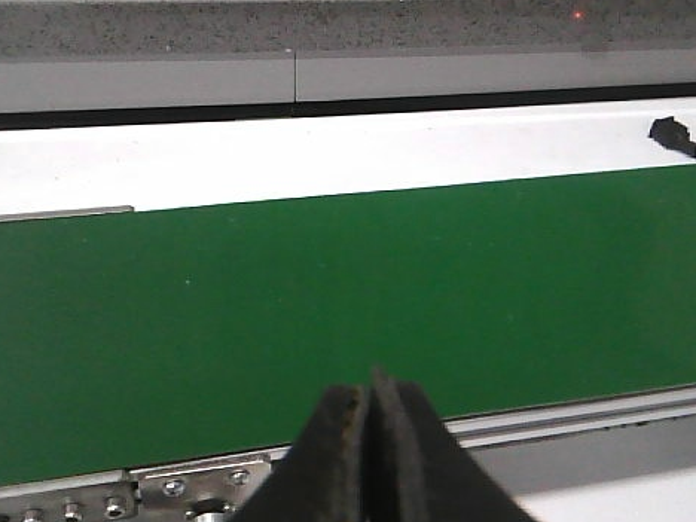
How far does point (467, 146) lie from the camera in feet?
1.82

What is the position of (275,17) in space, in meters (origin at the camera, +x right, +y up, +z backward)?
(-0.050, 0.170, -0.511)

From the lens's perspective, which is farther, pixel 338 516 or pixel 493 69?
pixel 493 69

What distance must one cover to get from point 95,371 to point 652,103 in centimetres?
50.5

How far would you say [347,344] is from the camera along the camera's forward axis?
1.058ft

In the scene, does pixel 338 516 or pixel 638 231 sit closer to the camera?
pixel 338 516

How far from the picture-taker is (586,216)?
1.292 feet

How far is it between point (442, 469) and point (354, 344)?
23.4cm

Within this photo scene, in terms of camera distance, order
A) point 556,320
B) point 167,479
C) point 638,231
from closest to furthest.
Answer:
point 167,479, point 556,320, point 638,231

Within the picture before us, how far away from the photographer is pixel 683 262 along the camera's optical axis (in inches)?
14.49

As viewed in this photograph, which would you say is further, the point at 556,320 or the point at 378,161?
the point at 378,161

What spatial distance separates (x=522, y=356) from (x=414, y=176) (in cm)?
23.1

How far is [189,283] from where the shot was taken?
0.34m

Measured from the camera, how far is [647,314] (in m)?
0.34

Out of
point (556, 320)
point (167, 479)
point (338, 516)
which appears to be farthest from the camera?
point (556, 320)

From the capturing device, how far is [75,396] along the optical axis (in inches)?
11.71

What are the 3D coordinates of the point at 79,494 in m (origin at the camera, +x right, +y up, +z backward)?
(-0.098, -0.085, -0.270)

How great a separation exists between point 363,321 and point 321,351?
0.03m

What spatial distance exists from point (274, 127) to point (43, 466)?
13.53 inches

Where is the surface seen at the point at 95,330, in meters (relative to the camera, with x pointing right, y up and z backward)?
(-0.110, -0.031, -0.323)

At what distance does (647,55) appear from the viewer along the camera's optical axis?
0.60m

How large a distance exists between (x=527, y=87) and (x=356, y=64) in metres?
0.15

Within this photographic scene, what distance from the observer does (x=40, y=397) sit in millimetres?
296
